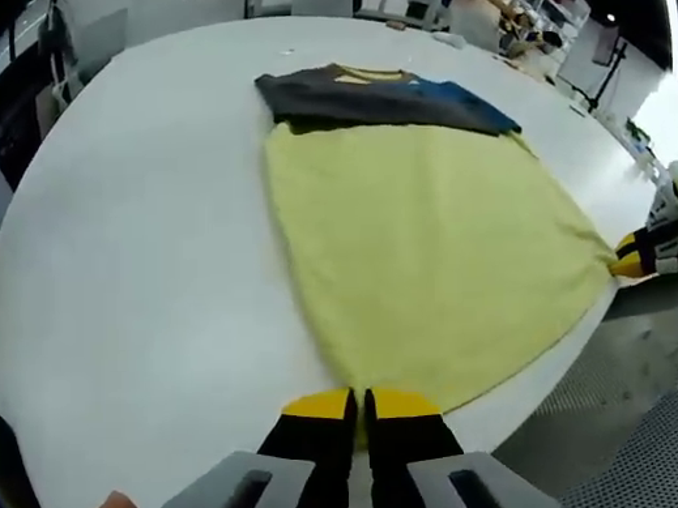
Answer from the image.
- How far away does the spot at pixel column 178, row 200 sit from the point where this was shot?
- I'd estimate 17.9 cm.
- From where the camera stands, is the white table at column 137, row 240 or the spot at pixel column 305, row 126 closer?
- Should be the white table at column 137, row 240.
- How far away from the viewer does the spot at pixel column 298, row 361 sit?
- It's about 13.1 cm away.
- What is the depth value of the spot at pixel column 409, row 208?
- That's 19.9 cm.
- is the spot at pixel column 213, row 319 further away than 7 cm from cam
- Yes.
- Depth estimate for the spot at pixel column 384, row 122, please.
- Its depth is about 26.6 cm.
